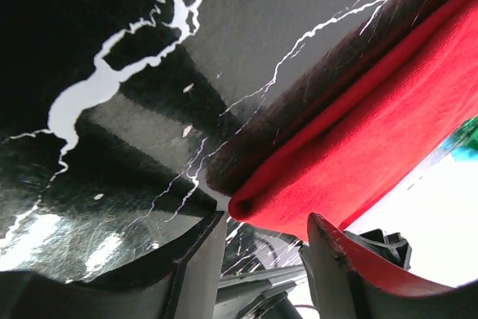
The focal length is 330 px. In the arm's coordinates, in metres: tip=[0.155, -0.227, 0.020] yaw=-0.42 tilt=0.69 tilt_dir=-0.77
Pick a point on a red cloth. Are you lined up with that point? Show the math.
Red cloth: at (446, 72)
Going straight down, the gripper lands at: (263, 222)
Gap right in the image ≈ 0.112 m
Gap up in the image ≈ 0.027 m
Image right, in the arm's axes = (cos(yaw), sin(yaw)) = (cos(-0.42), sin(-0.42)) = (0.913, -0.408)
Image up, in the arm's axes = (-sin(yaw), cos(yaw)) = (0.408, 0.913)
Move = gap right * image right + gap up * image up = 0.112 * (0.913, -0.408) + 0.027 * (0.408, 0.913) = (0.113, -0.021) m
New position = tip + move = (0.155, -0.227) + (0.113, -0.021) = (0.268, -0.248) m
Length of the move = sqrt(0.113^2 + (-0.021)^2) = 0.115 m
Lined up (within 0.02 m)? 0.115 >= 0.02, so no
